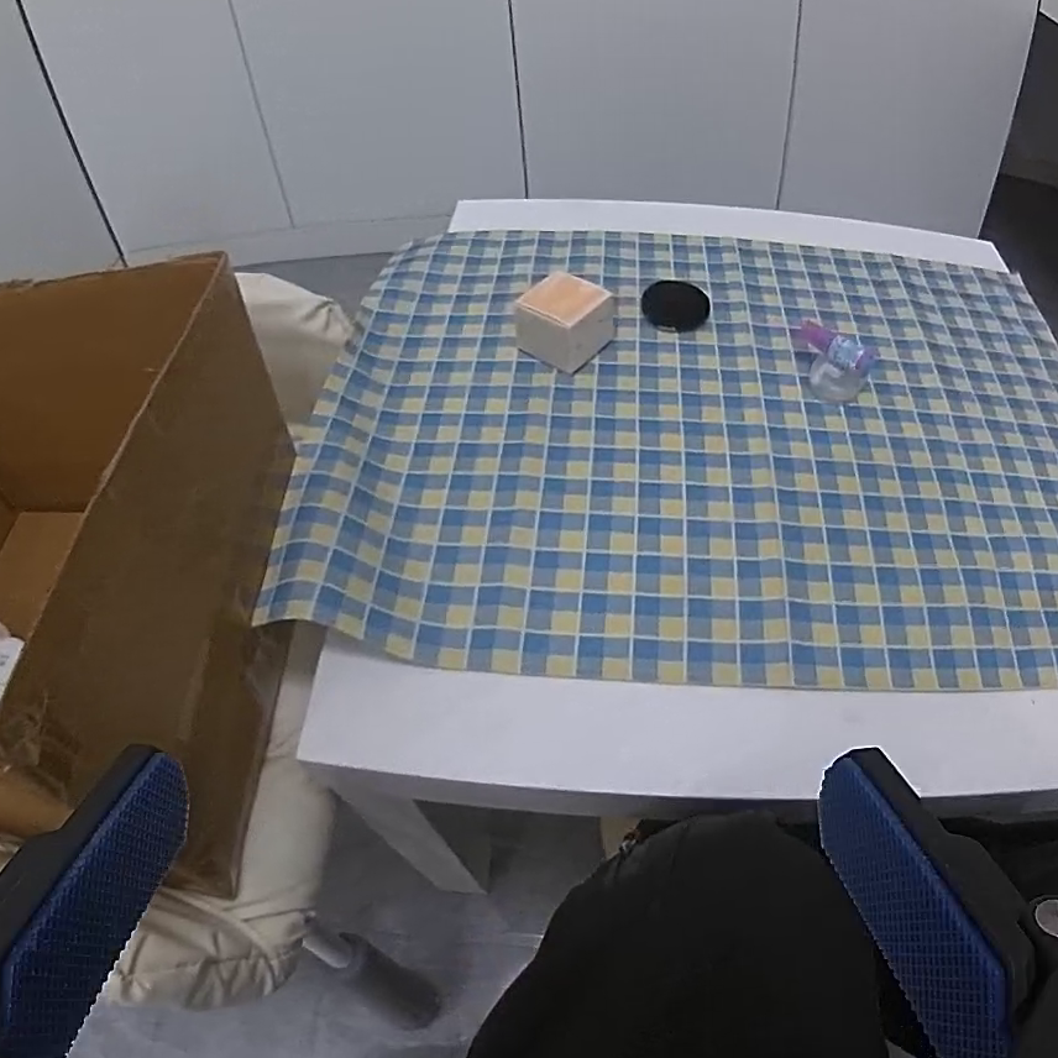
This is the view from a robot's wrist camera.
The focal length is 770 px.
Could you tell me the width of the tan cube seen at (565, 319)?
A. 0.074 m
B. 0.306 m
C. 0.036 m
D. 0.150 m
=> A
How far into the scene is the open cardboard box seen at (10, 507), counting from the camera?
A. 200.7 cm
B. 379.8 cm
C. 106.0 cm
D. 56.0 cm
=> D
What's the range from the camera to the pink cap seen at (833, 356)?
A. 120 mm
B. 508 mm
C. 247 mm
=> B
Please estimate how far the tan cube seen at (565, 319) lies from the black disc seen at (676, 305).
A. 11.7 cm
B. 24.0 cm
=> A
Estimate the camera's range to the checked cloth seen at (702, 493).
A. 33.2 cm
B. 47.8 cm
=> B
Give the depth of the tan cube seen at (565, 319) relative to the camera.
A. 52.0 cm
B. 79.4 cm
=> A
